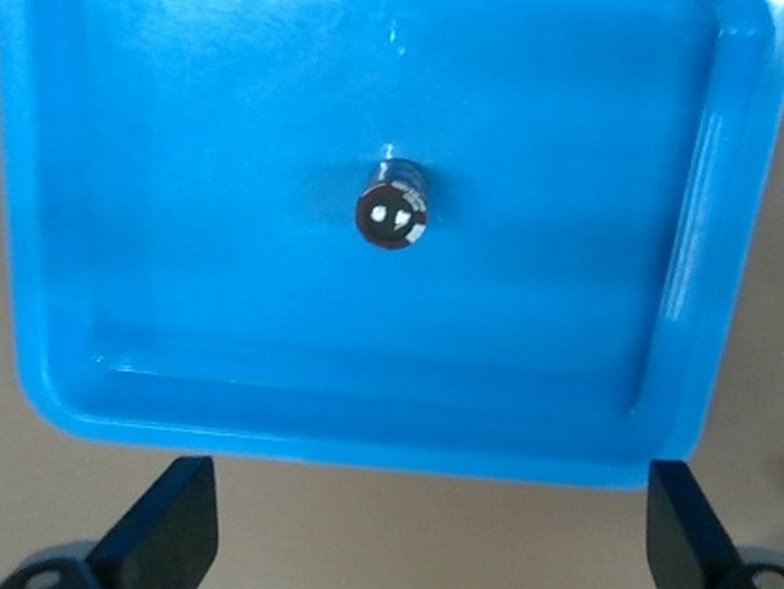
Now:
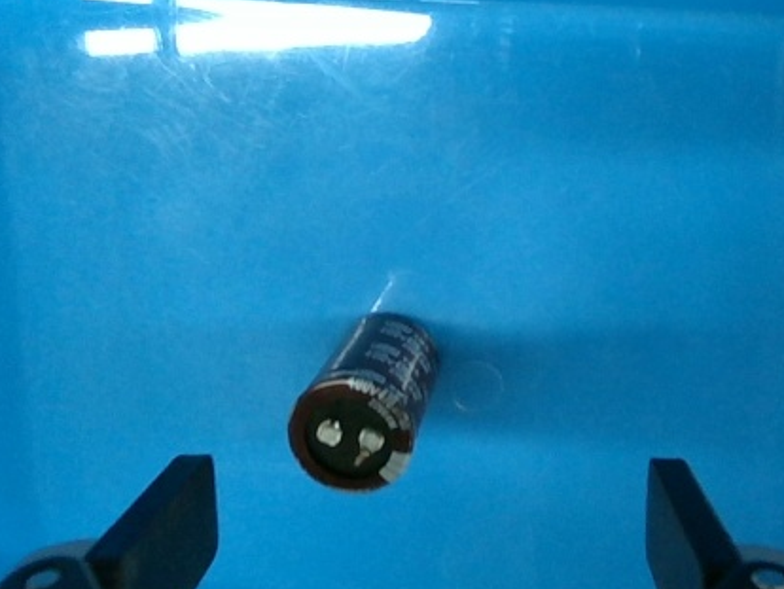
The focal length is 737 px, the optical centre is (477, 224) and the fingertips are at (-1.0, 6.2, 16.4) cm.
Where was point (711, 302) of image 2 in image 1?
[590, 157]
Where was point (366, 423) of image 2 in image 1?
[400, 208]
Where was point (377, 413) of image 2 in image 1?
[407, 202]
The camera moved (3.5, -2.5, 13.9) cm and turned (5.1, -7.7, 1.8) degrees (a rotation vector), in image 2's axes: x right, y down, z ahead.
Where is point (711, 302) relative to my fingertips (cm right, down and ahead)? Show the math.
Match in image 1: (590, 157)
Lens distortion: small
Without the rotation = (590, 157) rotated by (-5.1, 7.7, -1.8) degrees = (692, 217)
Parallax in y = 217 - 302 = -85 px
Pixels from centre = 217 - 224 = -7 px
Depth = (focal length × move down - pixels from centre × move ahead) / parallax = (737 × (-2.5) - (-7) × 13.9) / (-85) = (-1842.5 - (-97.3)) / (-85) = -1745.2 / (-85) = 20.5 cm
Right of the camera = (x - centre x) × depth / focal length = (711 - 477) × 20.5 / 737 = 6.5 cm
Down from the camera = (y - centre y) × depth / focal length = (302 - 224) × 20.5 / 737 = 2.2 cm
From the fingertips = (right, down, depth) - fingertips = (6.5, 2.2, 20.5) - (-1.0, 6.2, 16.4) = (7.5, -4.0, 4.1) cm
Between the fingers? no
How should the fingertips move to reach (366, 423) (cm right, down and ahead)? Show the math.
Match in image 1: (400, 208)
Lens distortion: small
Without the rotation = (400, 208) rotated by (-5.1, 7.7, -1.8) degrees = (500, 275)
Parallax in y = 275 - 423 = -148 px
Pixels from centre = 275 - 224 = 51 px
Depth = (focal length × move down - pixels from centre × move ahead) / parallax = (737 × (-2.5) - 51 × 13.9) / (-148) = (-1842.5 - 708.9) / (-148) = -2551.4 / (-148) = 17.2 cm
Right of the camera = (x - centre x) × depth / focal length = (366 - 477) × 17.2 / 737 = -2.6 cm
Down from the camera = (y - centre y) × depth / focal length = (423 - 224) × 17.2 / 737 = 4.6 cm
From the fingertips = (right, down, depth) - fingertips = (-2.6, 4.6, 17.2) - (-1.0, 6.2, 16.4) = (-1.6, -1.6, 0.8) cm
Between the fingers? maybe
